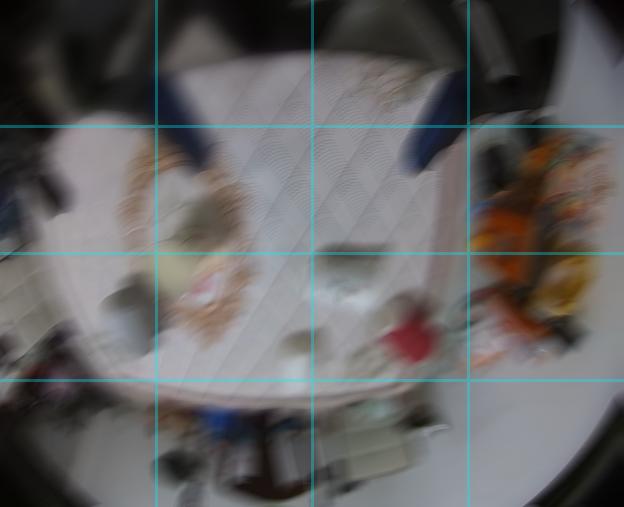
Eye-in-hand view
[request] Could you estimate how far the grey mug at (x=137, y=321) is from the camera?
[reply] 300 millimetres
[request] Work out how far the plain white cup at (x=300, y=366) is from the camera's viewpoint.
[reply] 360 millimetres
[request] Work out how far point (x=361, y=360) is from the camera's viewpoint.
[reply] 444 millimetres
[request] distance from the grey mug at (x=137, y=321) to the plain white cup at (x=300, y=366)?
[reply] 282 millimetres
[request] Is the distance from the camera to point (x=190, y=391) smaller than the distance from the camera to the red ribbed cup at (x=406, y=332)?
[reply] no
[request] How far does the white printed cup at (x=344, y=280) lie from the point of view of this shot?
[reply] 306 millimetres
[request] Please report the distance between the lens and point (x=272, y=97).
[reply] 267 millimetres
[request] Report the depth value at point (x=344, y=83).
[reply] 266 millimetres
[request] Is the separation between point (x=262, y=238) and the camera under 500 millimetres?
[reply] yes
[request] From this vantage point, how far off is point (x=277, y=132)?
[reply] 285 millimetres
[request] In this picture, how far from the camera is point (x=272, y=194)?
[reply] 314 millimetres
